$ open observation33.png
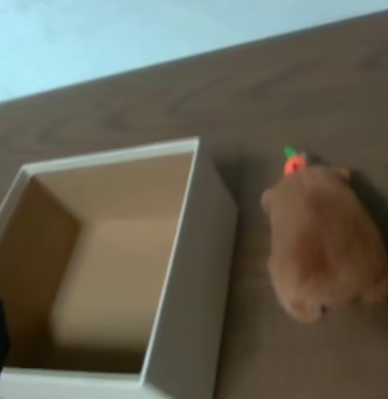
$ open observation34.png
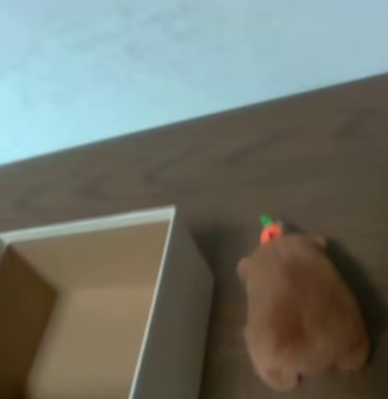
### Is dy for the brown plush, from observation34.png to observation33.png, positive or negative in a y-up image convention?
positive

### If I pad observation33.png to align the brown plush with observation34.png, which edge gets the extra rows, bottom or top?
top

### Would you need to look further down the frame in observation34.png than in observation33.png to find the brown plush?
yes

